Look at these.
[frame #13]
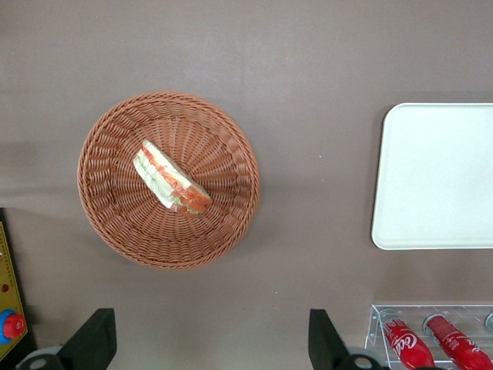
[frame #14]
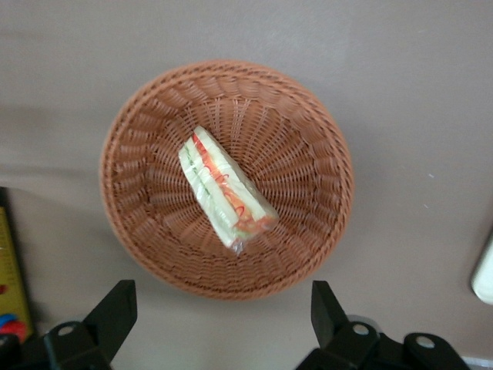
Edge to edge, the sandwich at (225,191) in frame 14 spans six centimetres.
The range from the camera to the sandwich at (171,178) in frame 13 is forty-eight centimetres.
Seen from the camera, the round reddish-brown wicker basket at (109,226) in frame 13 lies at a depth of fifty-six centimetres.
